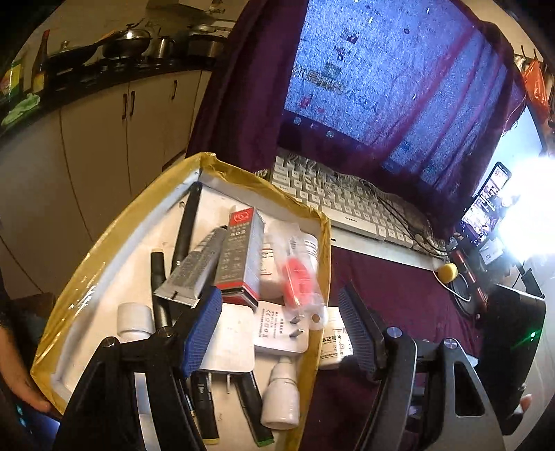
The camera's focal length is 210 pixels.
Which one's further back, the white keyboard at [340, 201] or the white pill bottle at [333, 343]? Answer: the white keyboard
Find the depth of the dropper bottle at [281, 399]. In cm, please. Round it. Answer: 11 centimeters
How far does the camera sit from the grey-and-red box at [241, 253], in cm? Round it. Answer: 16 centimeters
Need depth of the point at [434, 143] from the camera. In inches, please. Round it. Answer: 11 inches
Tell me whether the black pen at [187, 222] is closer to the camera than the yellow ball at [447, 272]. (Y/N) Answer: Y
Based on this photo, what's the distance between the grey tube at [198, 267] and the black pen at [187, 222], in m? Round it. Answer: 0.07 meters
